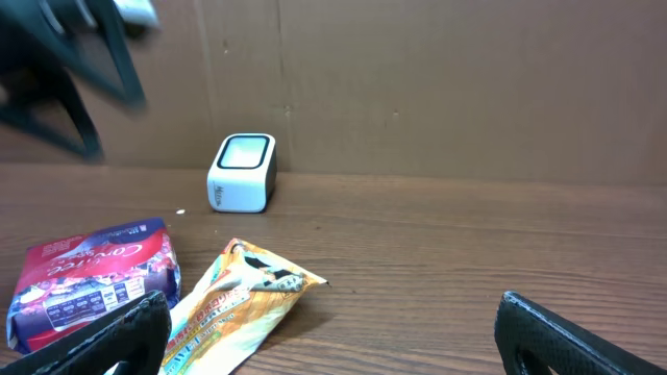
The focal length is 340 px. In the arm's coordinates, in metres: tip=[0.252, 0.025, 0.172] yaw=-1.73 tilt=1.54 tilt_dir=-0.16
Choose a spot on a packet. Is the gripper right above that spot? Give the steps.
Packet: at (251, 285)
Going straight down, the gripper lands: below the image
Gap right in the image ≈ -0.070 m
Gap up in the image ≈ 0.148 m
Image right, in the arm's axes = (cos(yaw), sin(yaw)) = (cos(-1.73), sin(-1.73)) = (-0.159, -0.987)
Image up, in the arm's axes = (-sin(yaw), cos(yaw)) = (0.987, -0.159)
Move = gap right × image right + gap up × image up = -0.070 × (-0.159, -0.987) + 0.148 × (0.987, -0.159) = (0.157, 0.046) m
New position = tip + move = (0.252, 0.025) + (0.157, 0.046) = (0.409, 0.071) m
Distance to move = √(0.157² + 0.046²) = 0.164 m
Lined up (within 0.02 m)? 0.164 ≥ 0.02, so no
